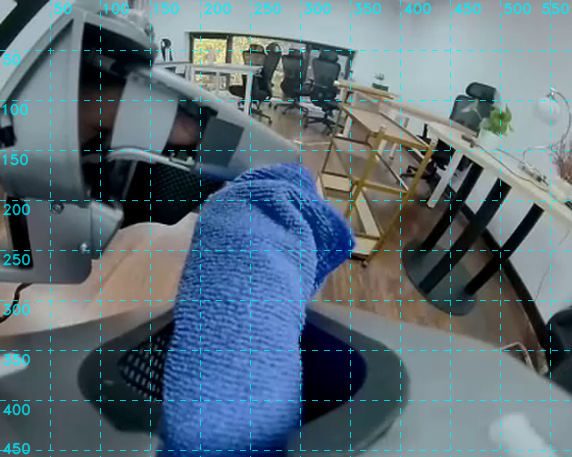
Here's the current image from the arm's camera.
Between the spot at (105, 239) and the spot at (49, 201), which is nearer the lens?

the spot at (49, 201)

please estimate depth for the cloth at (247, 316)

61 mm

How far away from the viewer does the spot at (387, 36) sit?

2909 mm

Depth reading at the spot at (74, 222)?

64 mm

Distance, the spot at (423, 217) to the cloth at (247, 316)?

2025 mm

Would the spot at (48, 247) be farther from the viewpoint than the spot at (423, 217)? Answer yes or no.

no

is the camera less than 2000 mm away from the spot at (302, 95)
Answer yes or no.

no

